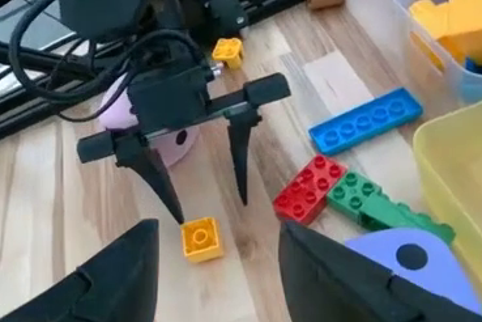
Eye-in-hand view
(1) Is the red block at (301, 200) left or right of the gripper, and by how much?
Solution: Right by 0.09 meters
(2) Could you tell me how far to the left or right the blue block at (393, 109) is from the fingers?
Solution: Right by 0.18 meters
(3) What is the forward (approach-axis) distance from the jaw tips to the blue block at (393, 109)?
Solution: 0.29 meters
(4) Closer to the jaws, the small yellow block at (201, 241) or is it the pink die?
Solution: The small yellow block
(5) How far does the hand have to reach forward to get level with the red block at (301, 200)?
Solution: 0.24 meters
